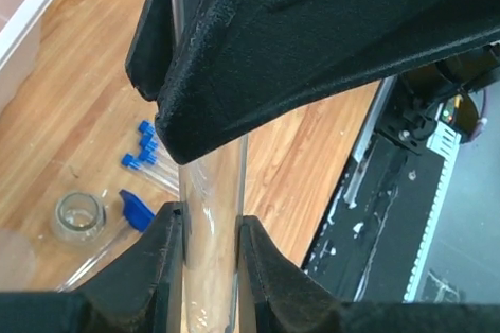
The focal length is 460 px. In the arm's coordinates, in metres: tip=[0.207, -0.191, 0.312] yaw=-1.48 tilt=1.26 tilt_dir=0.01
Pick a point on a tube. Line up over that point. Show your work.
Tube: at (211, 176)
Going straight down, the gripper lands at: (212, 219)
Error right in the picture ≈ -0.009 m
Error up in the picture ≈ 0.003 m
Picture right, in the arm's axes = (cos(yaw), sin(yaw)) = (cos(-1.48), sin(-1.48)) = (0.091, -0.996)
Picture up, in the arm's axes = (-sin(yaw), cos(yaw)) = (0.996, 0.091)
Move = error right · picture right + error up · picture up = -0.009 · (0.091, -0.996) + 0.003 · (0.996, 0.091) = (0.002, 0.009) m
Target = tip + move = (0.207, -0.191) + (0.002, 0.009) = (0.209, -0.182) m
Length of the move = √(0.002² + 0.009²) = 0.009 m
Lined up to begin with (within 0.02 m)? 0.009 < 0.02, so yes
